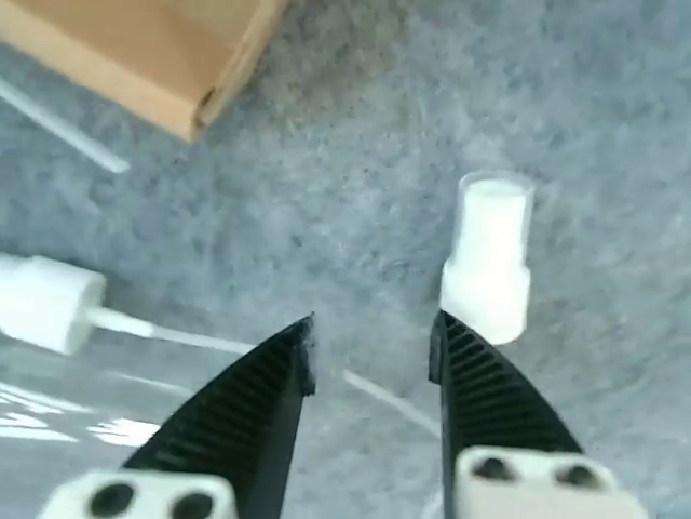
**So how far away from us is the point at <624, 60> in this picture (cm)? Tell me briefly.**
Estimated at 11.2cm.

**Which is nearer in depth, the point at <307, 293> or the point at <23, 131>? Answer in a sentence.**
The point at <23, 131> is closer.

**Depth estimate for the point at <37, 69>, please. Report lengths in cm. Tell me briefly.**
11.0cm or so.

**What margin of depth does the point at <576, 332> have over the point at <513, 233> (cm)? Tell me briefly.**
Close to 2.9cm.

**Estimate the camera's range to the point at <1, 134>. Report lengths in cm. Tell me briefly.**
11.7cm or so.

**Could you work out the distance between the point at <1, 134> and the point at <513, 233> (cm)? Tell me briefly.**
roughly 12.7cm

